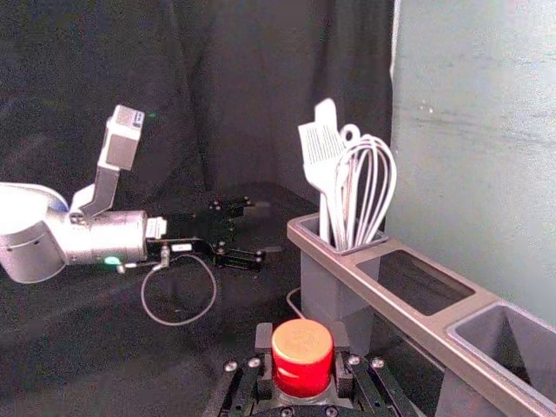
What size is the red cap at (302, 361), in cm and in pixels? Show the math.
Physical size ≈ 3.0 cm
Edge pixels: (302, 320), (302, 396)
Size in the image = 396 - 320 = 76 px
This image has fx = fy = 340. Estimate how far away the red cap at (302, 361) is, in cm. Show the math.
Depth = focal length × physical size / size in the image = 340 × 3.0 / 76 = 13.4 cm
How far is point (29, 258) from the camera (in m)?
0.34
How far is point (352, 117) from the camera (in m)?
0.87
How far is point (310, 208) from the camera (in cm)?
73.7
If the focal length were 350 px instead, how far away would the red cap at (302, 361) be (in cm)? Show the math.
Depth = focal length × physical size / size in the image = 350 × 3.0 / 76 = 13.8 cm
